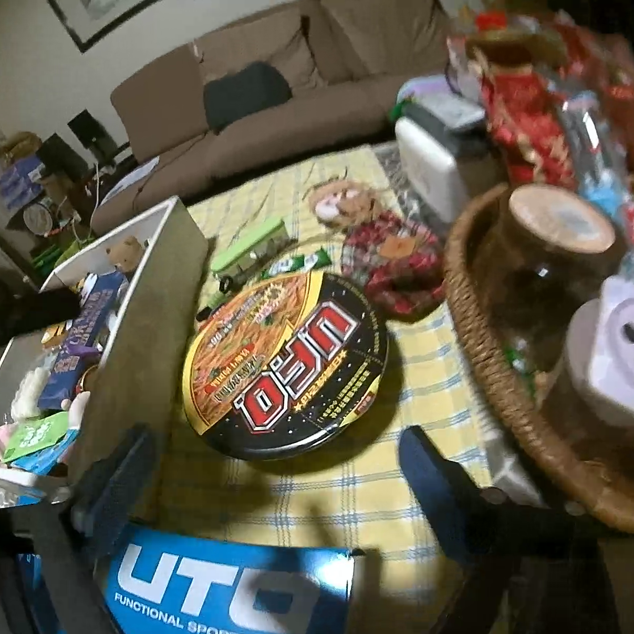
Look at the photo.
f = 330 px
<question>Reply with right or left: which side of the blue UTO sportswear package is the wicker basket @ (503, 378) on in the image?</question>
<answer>right</answer>
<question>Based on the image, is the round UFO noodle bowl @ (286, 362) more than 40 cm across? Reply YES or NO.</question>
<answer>NO</answer>
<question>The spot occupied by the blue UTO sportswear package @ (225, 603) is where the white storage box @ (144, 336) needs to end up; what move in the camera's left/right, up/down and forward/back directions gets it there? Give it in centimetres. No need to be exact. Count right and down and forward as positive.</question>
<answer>10, 15, -16</answer>
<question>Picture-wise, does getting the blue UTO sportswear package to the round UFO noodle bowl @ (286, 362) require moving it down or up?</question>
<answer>up</answer>
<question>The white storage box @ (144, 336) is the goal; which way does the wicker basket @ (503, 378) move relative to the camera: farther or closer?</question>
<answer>farther</answer>
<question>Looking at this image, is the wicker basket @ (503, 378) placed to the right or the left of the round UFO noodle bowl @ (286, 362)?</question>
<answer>right</answer>
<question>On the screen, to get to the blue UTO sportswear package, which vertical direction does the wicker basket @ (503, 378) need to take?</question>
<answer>down</answer>
